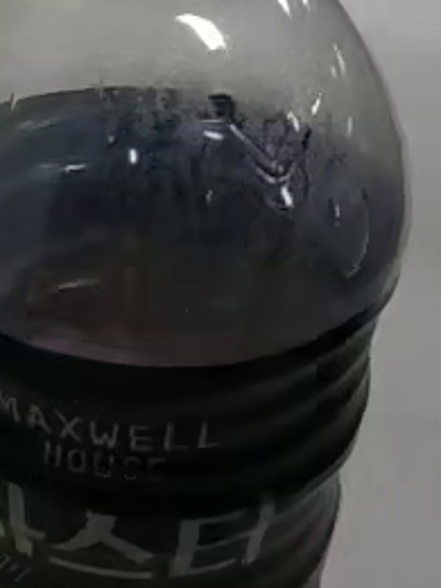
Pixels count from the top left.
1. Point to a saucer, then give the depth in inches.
not in frame
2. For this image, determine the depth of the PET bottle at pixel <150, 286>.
around 3.7 inches
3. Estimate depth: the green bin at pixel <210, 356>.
not in view
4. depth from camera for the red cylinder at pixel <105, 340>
red cylinder not visible
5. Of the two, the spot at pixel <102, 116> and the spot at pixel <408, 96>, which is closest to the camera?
the spot at pixel <102, 116>
